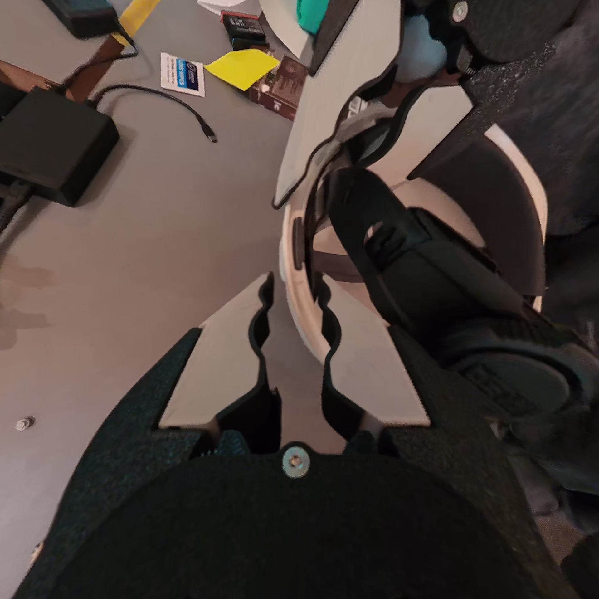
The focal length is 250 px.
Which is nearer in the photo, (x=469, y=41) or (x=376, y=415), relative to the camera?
(x=376, y=415)

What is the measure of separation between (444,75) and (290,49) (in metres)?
0.408

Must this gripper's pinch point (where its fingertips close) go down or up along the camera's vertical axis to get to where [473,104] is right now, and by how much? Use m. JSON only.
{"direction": "up", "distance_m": 0.079}

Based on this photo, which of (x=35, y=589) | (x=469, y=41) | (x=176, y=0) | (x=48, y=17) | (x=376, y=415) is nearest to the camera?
(x=35, y=589)

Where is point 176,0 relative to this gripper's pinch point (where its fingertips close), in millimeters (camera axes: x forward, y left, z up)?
(214, 179, 422)

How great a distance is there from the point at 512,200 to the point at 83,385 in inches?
15.10

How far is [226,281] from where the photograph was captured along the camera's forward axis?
0.893 feet

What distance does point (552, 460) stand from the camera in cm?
33.5

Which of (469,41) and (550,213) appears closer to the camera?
(469,41)

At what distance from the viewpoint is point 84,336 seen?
8.67 inches

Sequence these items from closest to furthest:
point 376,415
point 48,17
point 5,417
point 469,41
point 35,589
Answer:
point 35,589, point 376,415, point 469,41, point 5,417, point 48,17

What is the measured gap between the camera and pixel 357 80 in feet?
0.380

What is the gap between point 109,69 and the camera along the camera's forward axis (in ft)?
0.989

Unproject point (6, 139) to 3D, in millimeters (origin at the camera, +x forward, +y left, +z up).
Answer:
(221, 258, 141)

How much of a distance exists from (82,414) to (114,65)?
1.289 feet

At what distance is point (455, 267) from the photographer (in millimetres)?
84

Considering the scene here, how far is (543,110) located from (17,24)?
65.4cm

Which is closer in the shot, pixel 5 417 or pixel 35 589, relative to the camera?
pixel 35 589

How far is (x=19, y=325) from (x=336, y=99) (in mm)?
291

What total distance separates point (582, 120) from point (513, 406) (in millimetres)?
482

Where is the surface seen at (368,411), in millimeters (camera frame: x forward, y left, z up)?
(65, -18, -29)

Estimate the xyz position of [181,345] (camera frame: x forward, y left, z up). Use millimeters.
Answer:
(85, 40, -16)

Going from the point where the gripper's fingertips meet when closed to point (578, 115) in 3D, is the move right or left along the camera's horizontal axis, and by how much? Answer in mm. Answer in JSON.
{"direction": "right", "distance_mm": 370}

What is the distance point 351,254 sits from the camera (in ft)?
0.391

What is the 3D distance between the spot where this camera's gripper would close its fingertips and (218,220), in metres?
0.183

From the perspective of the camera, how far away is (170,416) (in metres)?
0.064

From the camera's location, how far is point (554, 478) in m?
0.371
